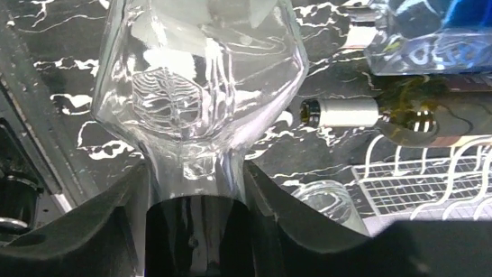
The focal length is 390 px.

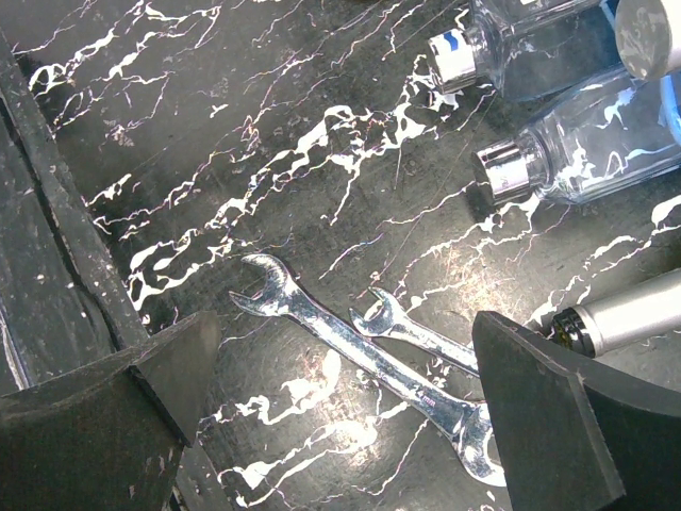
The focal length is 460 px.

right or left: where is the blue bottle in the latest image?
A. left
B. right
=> B. right
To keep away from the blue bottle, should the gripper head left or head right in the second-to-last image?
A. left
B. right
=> A. left
